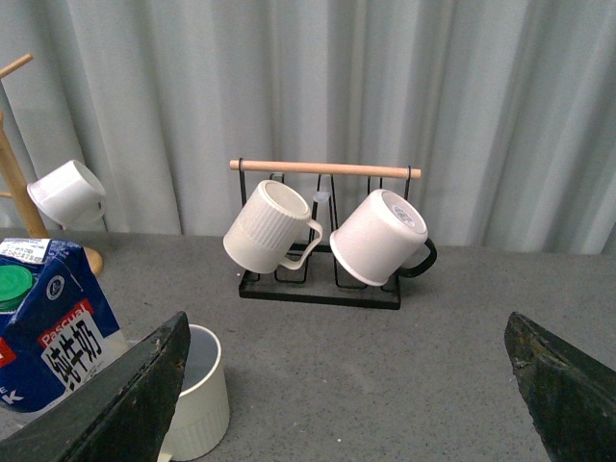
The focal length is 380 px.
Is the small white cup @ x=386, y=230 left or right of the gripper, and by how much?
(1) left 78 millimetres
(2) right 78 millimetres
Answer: (2) right 78 millimetres
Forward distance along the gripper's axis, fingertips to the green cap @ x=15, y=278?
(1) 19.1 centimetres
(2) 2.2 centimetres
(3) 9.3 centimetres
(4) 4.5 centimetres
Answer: (3) 9.3 centimetres
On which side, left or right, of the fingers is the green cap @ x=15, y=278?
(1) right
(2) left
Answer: (2) left
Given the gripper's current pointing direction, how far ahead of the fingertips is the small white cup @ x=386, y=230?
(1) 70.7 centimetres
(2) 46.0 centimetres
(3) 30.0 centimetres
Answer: (3) 30.0 centimetres
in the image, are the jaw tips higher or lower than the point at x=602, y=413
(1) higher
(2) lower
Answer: (1) higher
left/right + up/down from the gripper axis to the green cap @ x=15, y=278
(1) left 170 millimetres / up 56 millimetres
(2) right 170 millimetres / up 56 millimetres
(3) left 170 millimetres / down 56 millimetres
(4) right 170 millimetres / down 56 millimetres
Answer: (3) left 170 millimetres / down 56 millimetres
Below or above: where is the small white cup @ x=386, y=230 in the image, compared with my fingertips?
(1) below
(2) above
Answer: (2) above
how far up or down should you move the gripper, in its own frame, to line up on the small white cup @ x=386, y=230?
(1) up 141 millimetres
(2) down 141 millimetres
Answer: (2) down 141 millimetres
